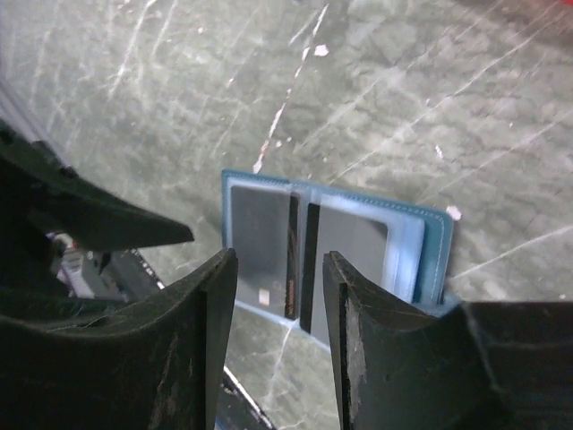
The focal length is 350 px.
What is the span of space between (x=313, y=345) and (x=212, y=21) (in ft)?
0.760

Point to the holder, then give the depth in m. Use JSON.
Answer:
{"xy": [434, 240], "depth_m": 0.171}

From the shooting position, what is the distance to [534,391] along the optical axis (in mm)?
29

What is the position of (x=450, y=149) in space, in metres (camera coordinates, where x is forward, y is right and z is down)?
(0.164, 0.074, -0.030)

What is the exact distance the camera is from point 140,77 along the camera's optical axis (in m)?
0.304

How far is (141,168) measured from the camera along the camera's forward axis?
329 mm

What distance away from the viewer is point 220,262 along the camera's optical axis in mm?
127

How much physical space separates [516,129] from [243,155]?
16.3 cm

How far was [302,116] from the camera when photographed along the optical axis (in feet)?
0.690

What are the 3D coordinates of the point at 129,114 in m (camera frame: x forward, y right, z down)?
(0.325, -0.152, -0.091)

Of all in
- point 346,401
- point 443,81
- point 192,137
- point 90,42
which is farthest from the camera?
point 90,42

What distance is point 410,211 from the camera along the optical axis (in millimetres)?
176

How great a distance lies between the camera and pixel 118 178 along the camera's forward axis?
36.0cm

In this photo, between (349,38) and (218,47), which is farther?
(218,47)

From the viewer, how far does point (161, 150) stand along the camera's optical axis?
304mm

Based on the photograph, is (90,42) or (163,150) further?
(90,42)

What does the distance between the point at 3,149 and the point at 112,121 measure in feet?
0.610

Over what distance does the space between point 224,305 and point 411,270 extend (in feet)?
0.346
